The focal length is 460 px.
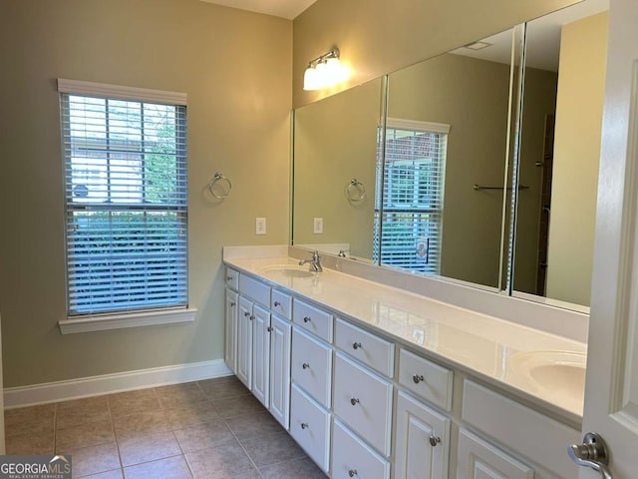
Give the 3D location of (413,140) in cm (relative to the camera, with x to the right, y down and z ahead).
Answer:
(48, -50, 233)

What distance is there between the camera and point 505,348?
4.66ft

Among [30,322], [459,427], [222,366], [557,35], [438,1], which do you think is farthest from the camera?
[222,366]

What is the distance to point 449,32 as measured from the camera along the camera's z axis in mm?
2016

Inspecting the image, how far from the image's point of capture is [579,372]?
1283 mm

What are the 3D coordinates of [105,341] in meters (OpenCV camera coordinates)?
(-1.39, 0.67, 3.01)

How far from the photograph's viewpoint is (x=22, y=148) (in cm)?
268

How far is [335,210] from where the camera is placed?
3.00m

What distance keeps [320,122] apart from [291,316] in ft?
4.73

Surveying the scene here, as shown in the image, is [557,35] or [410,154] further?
[410,154]

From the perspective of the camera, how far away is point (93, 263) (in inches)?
115

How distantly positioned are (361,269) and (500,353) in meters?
1.36

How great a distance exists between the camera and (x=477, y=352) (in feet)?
4.45

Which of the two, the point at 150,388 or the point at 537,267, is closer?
the point at 537,267

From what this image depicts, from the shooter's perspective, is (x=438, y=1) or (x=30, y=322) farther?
(x=30, y=322)

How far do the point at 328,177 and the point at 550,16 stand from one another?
5.54 ft

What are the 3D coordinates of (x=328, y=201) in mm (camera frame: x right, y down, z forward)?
(63, -256, 3074)

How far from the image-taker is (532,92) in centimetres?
168

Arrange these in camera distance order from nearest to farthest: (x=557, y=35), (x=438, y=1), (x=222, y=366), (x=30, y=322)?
(x=557, y=35) < (x=438, y=1) < (x=30, y=322) < (x=222, y=366)

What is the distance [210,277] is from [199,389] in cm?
76

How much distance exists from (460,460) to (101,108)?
2750 mm

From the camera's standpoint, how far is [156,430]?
258 cm

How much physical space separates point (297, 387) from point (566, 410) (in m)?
1.45
